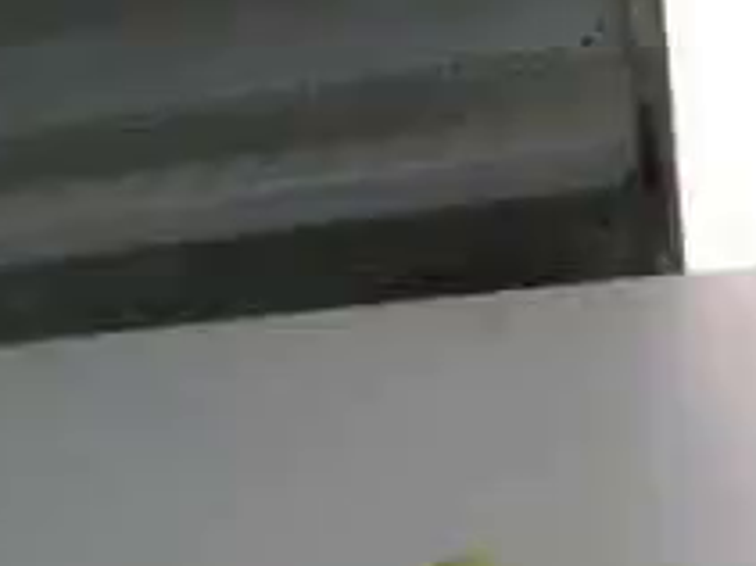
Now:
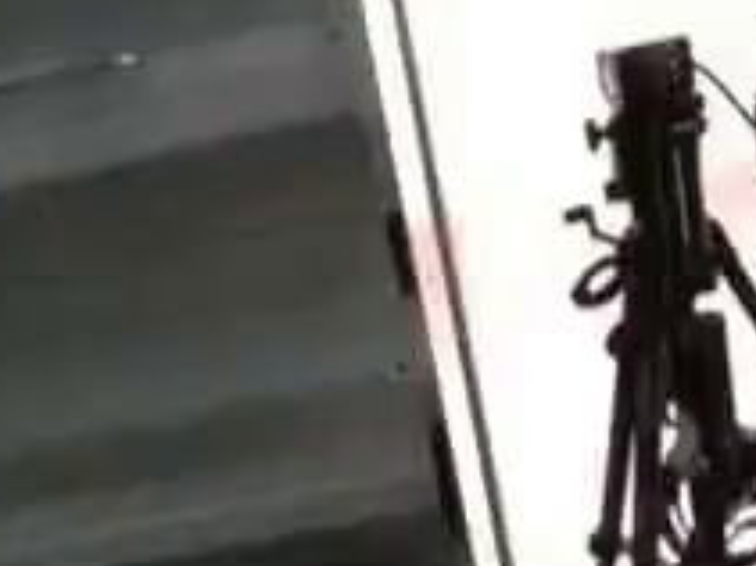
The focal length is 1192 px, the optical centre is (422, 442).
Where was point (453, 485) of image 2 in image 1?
[657, 154]
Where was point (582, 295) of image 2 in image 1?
out of view
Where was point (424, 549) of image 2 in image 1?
[592, 247]
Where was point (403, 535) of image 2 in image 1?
[571, 230]
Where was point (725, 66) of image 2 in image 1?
out of view
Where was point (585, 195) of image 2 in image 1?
out of view
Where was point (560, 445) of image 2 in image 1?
[752, 143]
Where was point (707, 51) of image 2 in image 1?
out of view
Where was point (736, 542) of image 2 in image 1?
out of view
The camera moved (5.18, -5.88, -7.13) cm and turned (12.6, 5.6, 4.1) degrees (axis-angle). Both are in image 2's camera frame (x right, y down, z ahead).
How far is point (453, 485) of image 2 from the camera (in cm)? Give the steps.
Same point in image 1: (657, 154)
Lens distortion: small
With the camera's turn undone = (657, 154) rotated by (-12.6, -5.6, -4.1) degrees = (522, 412)
Parallax in y = 412 − 485 = -73 px
Pixels from centre = 412 − 442 = -30 px
Depth = (focal length × move down − pixels from centre × move ahead) / parallax = (1192 × (-5.88) − (-30) × (-7.13)) / (-73) = (-7008.96 − 213.9) / (-73) = -7222.86 / (-73) = 98.9 cm
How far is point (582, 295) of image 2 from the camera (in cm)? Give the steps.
Same point in image 1: out of view, so can't triangulate
Estimated depth ≈ 135.7 cm
